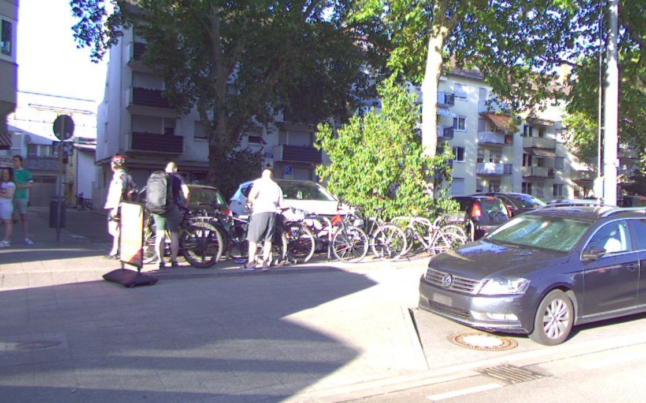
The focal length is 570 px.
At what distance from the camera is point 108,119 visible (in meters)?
41.6

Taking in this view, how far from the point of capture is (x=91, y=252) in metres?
11.3

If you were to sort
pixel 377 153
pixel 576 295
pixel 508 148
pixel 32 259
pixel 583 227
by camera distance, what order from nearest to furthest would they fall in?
pixel 576 295 → pixel 583 227 → pixel 32 259 → pixel 377 153 → pixel 508 148

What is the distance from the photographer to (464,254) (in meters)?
6.72

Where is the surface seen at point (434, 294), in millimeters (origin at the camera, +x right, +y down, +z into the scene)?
(1334, 1058, 6723)

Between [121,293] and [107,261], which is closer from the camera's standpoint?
[121,293]

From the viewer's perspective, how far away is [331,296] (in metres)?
7.86

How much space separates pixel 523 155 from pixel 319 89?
90.6ft

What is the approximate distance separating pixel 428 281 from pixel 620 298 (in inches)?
94.2

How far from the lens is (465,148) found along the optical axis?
170 ft

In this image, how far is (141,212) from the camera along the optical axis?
27.0 ft

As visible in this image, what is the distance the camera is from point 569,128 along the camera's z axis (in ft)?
161

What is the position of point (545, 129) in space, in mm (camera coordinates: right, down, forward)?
(22762, -7102, 57074)

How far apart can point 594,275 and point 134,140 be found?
3449cm

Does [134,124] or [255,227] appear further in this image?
[134,124]

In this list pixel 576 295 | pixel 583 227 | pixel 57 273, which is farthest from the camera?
pixel 57 273

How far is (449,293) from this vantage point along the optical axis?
654cm

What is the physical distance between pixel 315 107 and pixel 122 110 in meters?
12.5

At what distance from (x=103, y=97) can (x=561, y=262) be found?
42.6 m

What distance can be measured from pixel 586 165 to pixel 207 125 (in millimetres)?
46769

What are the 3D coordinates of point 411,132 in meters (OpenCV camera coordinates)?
(2.20, -1.64, 14.07)

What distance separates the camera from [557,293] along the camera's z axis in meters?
6.17
